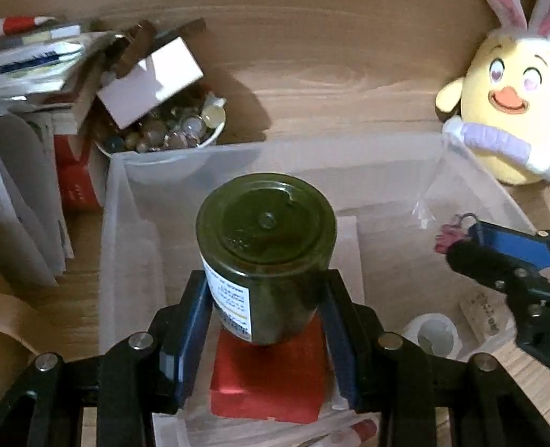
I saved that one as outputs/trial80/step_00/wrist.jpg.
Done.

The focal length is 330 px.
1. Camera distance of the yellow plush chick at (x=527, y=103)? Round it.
About 0.24 m.
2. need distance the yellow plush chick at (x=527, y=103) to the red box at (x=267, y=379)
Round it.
About 0.33 m.
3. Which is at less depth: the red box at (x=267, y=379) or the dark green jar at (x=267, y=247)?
The dark green jar.
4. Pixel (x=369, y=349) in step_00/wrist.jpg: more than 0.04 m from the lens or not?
Yes.
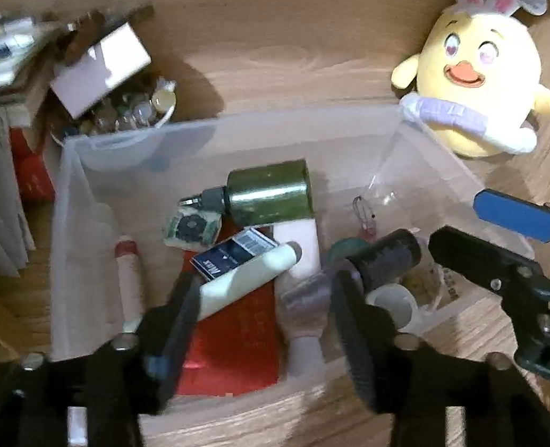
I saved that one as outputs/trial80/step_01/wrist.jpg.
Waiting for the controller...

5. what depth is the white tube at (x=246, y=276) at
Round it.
About 0.17 m.
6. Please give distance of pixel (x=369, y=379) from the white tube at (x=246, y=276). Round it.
About 0.11 m.
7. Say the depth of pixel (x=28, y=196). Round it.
About 0.20 m.
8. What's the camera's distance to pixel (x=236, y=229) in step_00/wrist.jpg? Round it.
About 0.10 m.
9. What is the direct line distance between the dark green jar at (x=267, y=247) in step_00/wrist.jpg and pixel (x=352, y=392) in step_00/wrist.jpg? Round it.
About 0.05 m.
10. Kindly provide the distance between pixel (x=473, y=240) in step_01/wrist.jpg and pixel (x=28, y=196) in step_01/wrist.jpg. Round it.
About 0.29 m.
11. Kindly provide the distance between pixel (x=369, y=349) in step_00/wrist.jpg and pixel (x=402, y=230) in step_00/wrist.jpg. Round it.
About 0.20 m.
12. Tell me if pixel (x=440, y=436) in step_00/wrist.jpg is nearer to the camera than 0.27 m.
Yes.
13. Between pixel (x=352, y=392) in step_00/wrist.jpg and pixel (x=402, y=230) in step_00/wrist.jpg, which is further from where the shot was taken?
Pixel (x=402, y=230) in step_00/wrist.jpg.
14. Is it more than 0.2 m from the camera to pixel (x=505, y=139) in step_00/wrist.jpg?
Yes.
